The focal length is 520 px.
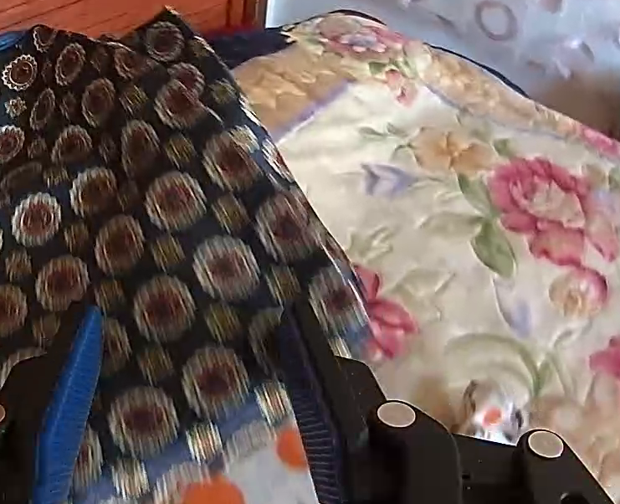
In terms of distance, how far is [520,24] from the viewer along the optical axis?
1.141 m

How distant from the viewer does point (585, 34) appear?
1.068 m

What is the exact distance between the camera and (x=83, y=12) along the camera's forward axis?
76.2 centimetres

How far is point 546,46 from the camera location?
3.729 ft
